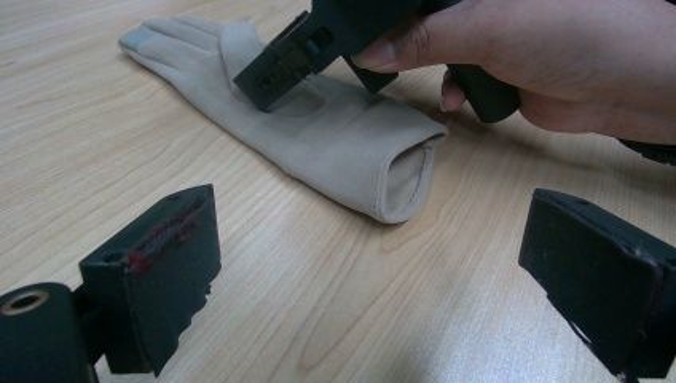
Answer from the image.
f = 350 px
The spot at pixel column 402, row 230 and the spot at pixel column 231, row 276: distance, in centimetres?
7.8 centimetres
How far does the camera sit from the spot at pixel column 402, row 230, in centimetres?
16.1 centimetres
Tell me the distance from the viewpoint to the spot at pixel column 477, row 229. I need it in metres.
0.165 metres
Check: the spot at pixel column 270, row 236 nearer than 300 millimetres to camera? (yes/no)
yes
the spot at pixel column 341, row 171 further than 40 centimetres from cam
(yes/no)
no
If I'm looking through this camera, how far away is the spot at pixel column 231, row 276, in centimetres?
13.9 centimetres
